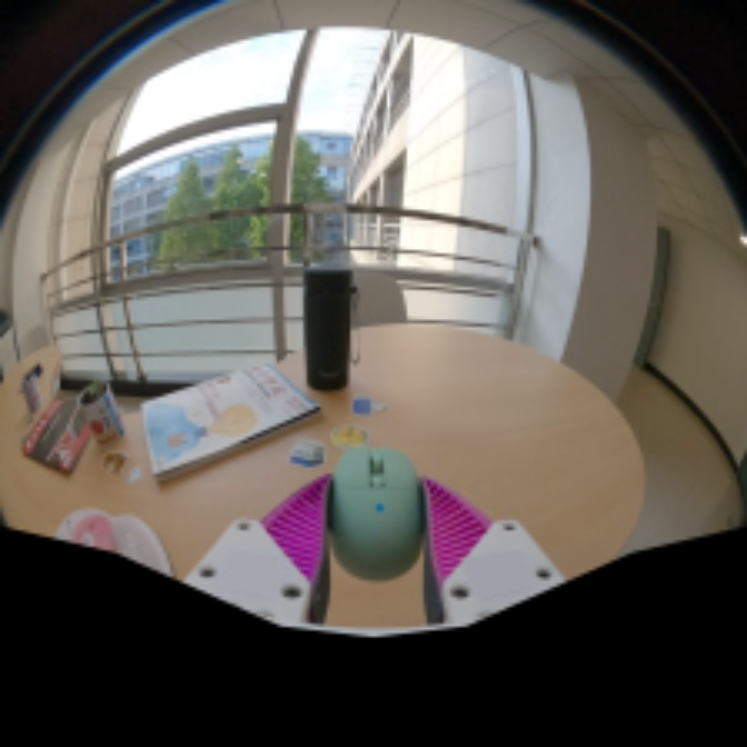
Input: If the two objects switched spots, which would shift right in the camera's view, the book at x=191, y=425 or the black speaker?
Output: The book
Input: If you average the pixel positions of the black speaker and the book, is the result to the right or left of the black speaker?
Output: Left
